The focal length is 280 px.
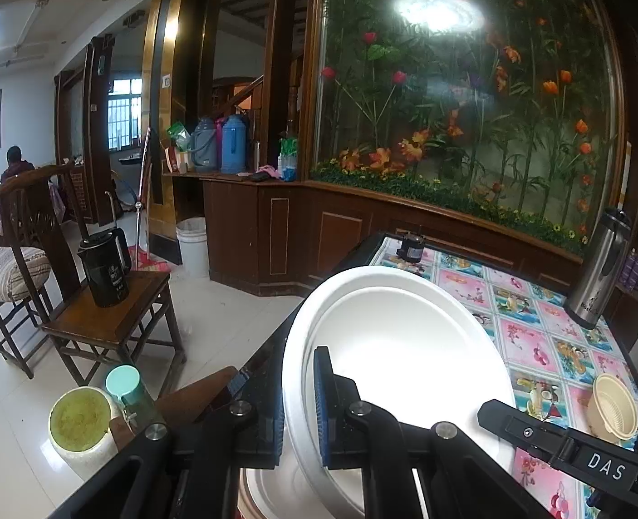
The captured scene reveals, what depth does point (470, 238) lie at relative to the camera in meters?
1.261

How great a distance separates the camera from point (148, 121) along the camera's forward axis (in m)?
1.639

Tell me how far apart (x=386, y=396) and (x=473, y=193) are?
4.625ft

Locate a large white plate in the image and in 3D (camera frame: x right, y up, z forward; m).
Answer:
(403,337), at (0.054, -0.048, 0.167)

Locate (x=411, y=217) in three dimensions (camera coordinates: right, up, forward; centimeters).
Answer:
(46.7, 21.6, 134.7)

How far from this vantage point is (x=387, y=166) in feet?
4.438

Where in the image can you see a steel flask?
(598, 269)

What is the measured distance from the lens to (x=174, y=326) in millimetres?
1077

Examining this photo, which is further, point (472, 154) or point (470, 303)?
point (472, 154)

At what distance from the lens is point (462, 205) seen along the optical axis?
1.289 m

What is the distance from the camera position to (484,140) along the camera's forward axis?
1126 mm

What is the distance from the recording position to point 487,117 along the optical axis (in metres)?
1.065

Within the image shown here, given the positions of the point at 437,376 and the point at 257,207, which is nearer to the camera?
the point at 437,376

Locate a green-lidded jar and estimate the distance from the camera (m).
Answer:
(79, 421), 0.445 m

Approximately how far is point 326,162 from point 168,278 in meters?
1.020

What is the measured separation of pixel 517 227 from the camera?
1.177m

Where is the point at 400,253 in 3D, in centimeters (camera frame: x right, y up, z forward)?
(20.1, 1.7, 67.0)

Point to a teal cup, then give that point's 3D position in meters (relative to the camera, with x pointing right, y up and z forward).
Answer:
(124, 383), at (-0.296, -0.184, 0.321)

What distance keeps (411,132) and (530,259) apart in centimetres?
89.1

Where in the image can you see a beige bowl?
[614,407]

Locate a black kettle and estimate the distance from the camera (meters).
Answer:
[106, 269], 0.725 meters

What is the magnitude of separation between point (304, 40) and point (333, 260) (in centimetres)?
128.6

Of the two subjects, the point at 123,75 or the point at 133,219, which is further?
the point at 123,75
